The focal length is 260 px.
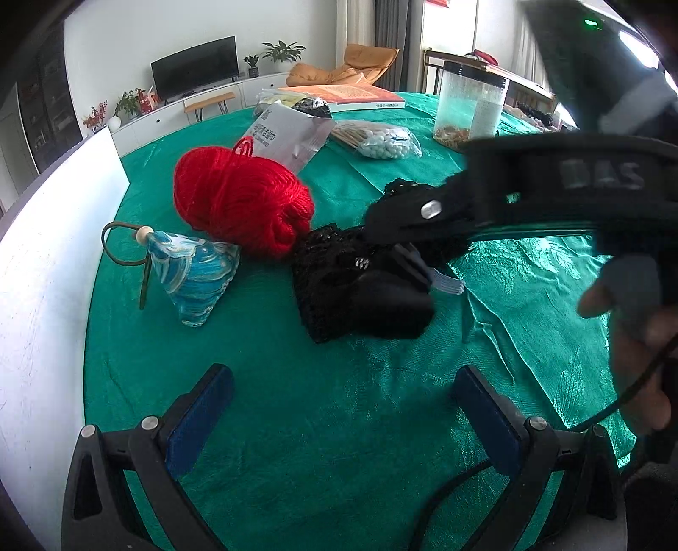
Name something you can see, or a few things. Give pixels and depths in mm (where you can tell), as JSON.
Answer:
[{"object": "red yarn ball", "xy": [242, 203], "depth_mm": 121}, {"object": "silver packet", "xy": [293, 135], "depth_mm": 173}, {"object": "white board", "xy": [64, 237]}, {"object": "black knit", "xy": [365, 288], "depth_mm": 105}, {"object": "green cloth", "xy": [339, 403], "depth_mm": 106}, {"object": "blue pouch", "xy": [197, 275], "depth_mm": 114}]

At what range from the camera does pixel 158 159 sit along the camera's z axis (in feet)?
0.964

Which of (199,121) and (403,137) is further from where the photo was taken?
(199,121)

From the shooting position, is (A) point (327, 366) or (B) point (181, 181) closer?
(A) point (327, 366)

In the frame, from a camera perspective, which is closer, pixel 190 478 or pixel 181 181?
pixel 190 478

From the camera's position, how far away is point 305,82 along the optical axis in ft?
4.907

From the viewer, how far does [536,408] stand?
0.097m

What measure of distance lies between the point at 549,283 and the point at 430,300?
0.376ft

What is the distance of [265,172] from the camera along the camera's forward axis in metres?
0.123

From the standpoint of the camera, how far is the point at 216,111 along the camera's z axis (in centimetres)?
185.7

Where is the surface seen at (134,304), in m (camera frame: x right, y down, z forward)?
(-0.141, 0.009, 0.136)

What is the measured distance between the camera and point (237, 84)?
1769 millimetres

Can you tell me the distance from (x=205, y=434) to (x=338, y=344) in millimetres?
73

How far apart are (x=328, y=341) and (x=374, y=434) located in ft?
0.160

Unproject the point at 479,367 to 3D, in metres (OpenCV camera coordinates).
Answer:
(0.068, 0.038, 0.114)

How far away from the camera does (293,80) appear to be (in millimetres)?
1509

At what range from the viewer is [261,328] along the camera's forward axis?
128mm

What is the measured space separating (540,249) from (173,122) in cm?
288.5
